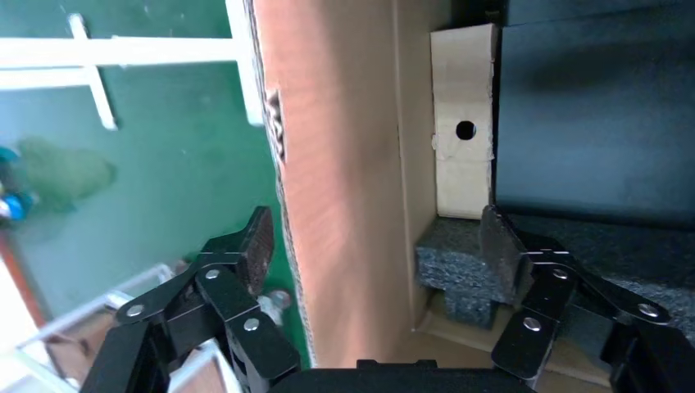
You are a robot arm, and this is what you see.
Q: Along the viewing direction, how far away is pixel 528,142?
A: The estimated depth of pixel 528,142 from the camera is 317 millimetres.
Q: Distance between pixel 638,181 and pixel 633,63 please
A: A string stretched from pixel 638,181 to pixel 633,63 would measure 94 millimetres.
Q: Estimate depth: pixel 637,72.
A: The z-distance from the camera to pixel 637,72 is 261 millimetres.
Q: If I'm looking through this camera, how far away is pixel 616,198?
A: Pixel 616,198 is at a depth of 302 millimetres.
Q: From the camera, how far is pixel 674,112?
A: From the viewpoint of this photo, pixel 674,112 is 261 millimetres away.
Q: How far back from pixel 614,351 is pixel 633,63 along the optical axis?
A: Behind pixel 614,351, at a greater camera distance, sits pixel 633,63, by 164 millimetres.
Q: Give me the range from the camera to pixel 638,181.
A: Judging by eye, pixel 638,181 is 289 millimetres from the camera.
